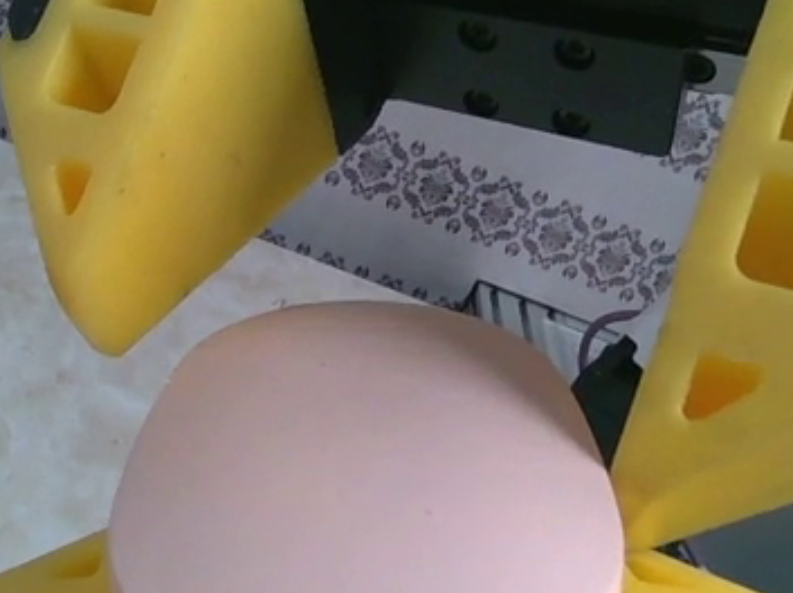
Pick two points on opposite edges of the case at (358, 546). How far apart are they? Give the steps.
True size ≈ 3.7 cm
Opposite edges: (108, 546), (623, 546)
Size in pixels = 623 - 108 = 515 px
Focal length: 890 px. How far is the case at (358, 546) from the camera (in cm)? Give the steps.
Depth = focal length * true size / size in pixels = 890 * 3.7 / 515 = 6.4 cm
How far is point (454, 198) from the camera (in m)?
0.799
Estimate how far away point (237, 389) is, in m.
0.079
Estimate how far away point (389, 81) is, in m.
0.160
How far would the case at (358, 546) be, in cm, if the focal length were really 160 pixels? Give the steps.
Depth = focal length * true size / size in pixels = 160 * 3.7 / 515 = 1.1 cm
